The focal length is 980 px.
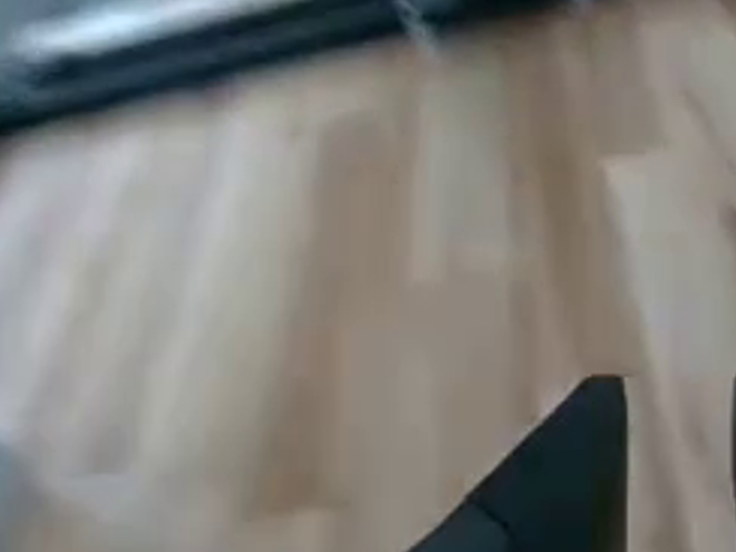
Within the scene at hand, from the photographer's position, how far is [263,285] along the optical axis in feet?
1.678

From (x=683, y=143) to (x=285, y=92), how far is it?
11.47 inches

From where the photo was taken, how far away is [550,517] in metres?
0.071

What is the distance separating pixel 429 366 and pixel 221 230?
188 millimetres

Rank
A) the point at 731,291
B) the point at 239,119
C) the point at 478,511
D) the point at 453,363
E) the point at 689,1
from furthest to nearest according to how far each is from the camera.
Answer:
the point at 239,119
the point at 689,1
the point at 453,363
the point at 731,291
the point at 478,511

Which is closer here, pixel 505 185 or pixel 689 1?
pixel 505 185

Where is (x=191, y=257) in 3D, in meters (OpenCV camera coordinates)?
(-0.090, -0.010, 0.555)

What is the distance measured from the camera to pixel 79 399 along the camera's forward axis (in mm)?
493

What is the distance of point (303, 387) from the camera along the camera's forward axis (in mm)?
442

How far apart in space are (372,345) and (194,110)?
0.308 meters

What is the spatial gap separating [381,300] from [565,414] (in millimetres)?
375

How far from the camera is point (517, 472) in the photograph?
0.080 metres

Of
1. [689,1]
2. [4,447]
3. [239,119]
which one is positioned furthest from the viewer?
[239,119]

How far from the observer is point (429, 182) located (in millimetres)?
531

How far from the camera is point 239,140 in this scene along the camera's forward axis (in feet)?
2.107

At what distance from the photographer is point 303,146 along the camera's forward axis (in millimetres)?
608

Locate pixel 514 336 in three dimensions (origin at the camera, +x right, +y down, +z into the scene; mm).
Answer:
(63, 26, 417)

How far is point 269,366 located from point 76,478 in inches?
3.54

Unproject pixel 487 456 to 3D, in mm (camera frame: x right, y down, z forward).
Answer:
(46, 69, 373)

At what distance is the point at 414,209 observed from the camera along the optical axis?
1.693 ft

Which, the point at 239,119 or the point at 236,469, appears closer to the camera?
the point at 236,469

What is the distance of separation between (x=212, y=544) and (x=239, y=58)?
0.408m

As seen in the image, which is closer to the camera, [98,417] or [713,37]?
[98,417]
